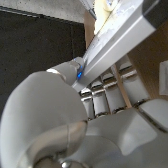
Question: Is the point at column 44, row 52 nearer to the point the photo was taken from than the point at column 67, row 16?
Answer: yes

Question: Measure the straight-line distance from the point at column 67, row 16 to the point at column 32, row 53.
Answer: Best guess: 44.0 centimeters.

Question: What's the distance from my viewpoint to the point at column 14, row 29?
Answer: Maybe 70.0 centimeters.

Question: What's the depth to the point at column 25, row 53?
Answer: Estimated at 64.1 centimeters.

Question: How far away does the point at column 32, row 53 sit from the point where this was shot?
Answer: About 65.6 centimeters from the camera.

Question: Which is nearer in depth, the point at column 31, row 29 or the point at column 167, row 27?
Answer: Looks like the point at column 167, row 27.

